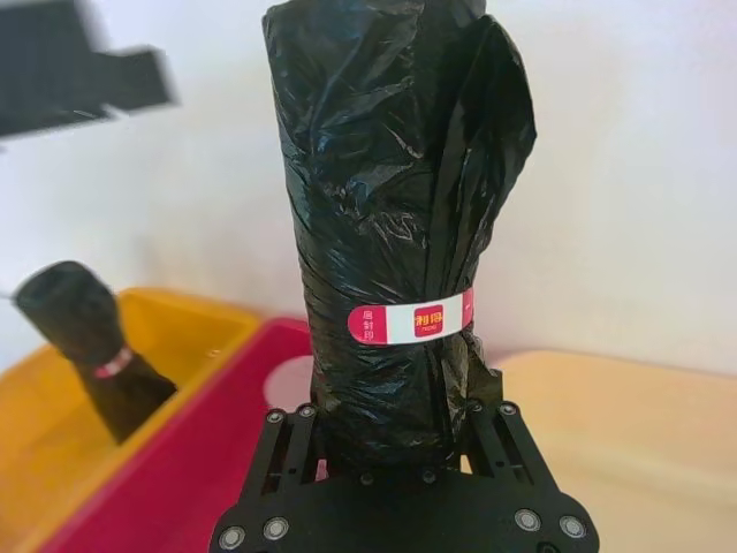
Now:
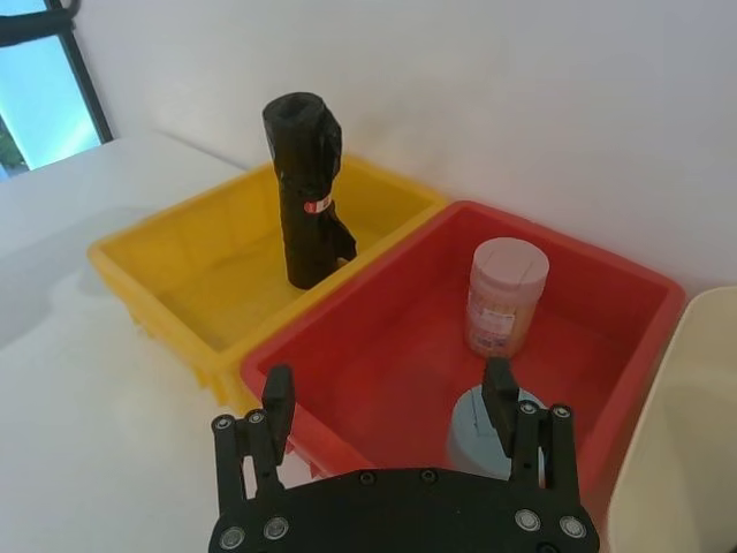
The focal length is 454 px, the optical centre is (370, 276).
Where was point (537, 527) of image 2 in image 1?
on the gripper
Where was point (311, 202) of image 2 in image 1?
[100, 367]
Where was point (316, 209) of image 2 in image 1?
[108, 372]
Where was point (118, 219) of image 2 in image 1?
out of view
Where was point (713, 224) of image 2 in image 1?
[483, 297]
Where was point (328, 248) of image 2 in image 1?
[142, 402]
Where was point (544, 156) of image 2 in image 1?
hidden
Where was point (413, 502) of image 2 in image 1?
on the gripper
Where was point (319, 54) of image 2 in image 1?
[112, 204]
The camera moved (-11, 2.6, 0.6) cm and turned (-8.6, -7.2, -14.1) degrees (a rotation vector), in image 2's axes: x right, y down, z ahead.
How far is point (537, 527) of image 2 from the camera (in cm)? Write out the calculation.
Match in image 1: it moves with the camera, so can't triangulate
Depth by eye ≈ 9.8 cm
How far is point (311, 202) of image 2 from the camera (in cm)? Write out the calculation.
Match in image 1: (100, 367)
Lens distortion: small
With the camera's turn undone = (100, 367) rotated by (8.6, 7.2, 14.1) degrees = (169, 238)
Parallax in x = 169 − 311 = -142 px
Pixels from centre = 169 − 370 = -201 px
Depth = (focal length × move right − pixels from centre × move ahead) ÷ parallax = (454 × (-11) − (-201) × 0.6) ÷ (-142) = (-4994 − (-120.6)) ÷ (-142) = -4873.4 ÷ (-142) = 34.3 cm
